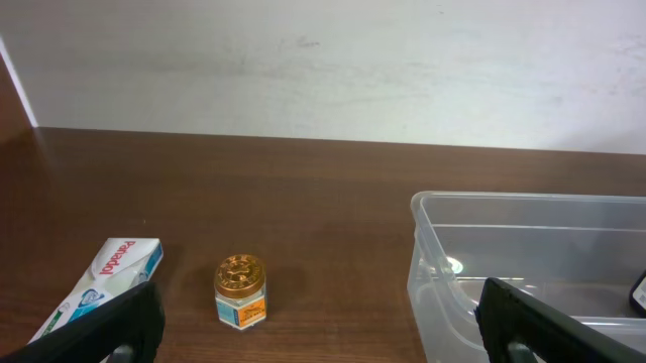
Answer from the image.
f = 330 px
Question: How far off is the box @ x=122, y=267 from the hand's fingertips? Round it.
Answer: Estimated at 26 cm.

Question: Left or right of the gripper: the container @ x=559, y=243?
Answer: Easy: right.

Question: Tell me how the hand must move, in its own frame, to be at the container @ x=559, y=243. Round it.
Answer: It's 22 cm to the right, 12 cm down and 18 cm forward in the gripper's frame.

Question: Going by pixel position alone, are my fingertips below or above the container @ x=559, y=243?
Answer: The fingertips appear below the container @ x=559, y=243 in the photo.

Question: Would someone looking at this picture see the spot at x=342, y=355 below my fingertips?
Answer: Yes.

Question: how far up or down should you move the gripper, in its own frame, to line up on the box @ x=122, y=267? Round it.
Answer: For the arm to point straight at the box @ x=122, y=267, its up/down shift in the end effector's frame is 12 cm down.

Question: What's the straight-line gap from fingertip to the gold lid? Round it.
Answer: Around 18 cm, I'd say.

